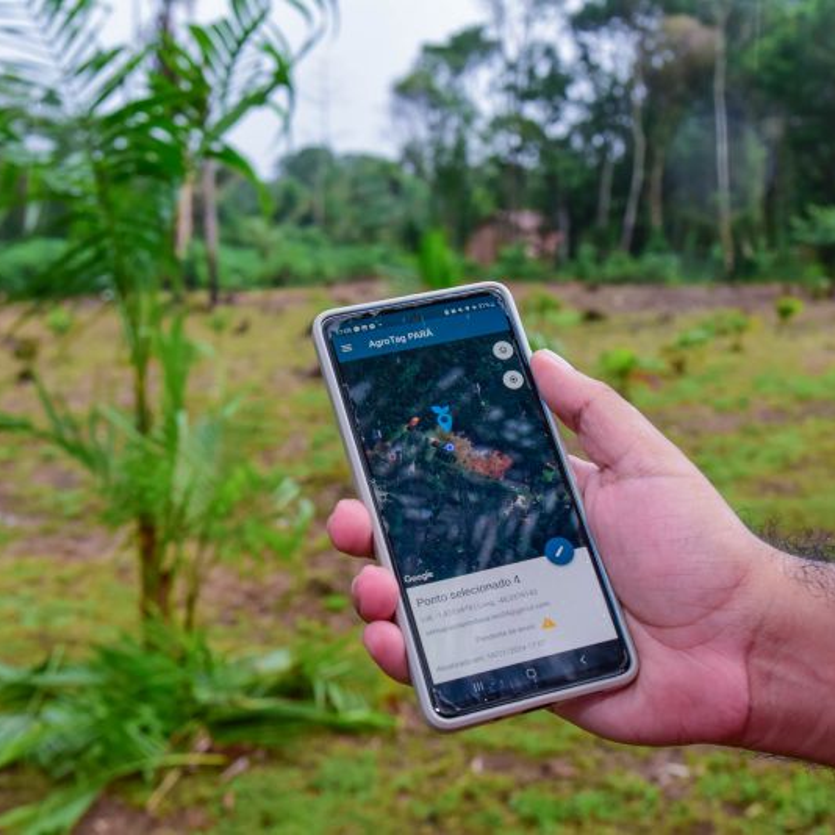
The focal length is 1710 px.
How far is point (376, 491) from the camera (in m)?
0.61
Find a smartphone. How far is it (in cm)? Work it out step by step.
Location: (471, 505)
Edges: (399, 299), (540, 705)
Size in pixels = √((540 - 399)² + (705 - 299)²) = 430 px
True size ≈ 15.5 cm
Distance = focal length × true size / size in pixels = 1710 × 15.5 / 430 = 61.6 cm
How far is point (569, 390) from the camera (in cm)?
62.4
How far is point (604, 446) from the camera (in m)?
0.64
